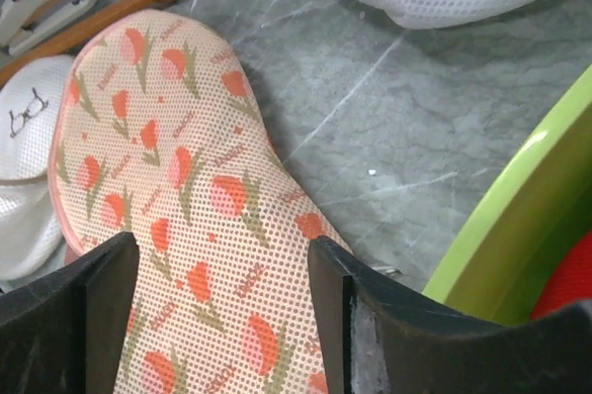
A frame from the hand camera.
### In a list sorted by decreasing x-coordinate, would an object exactly at the image centre come after or before the laundry bag at (15, 235)?
before

### Pushing the laundry bag at (15, 235) from its left side in the image, would it travel toward the middle or the edge of the photo?
the middle

### If the right half of the photo were blacked out, could you still see the part of the green basket at (561, 185)?
no

### To drag the green basket at (561, 185) toward the middle of the image, which side of it do you hold, right or left?
left

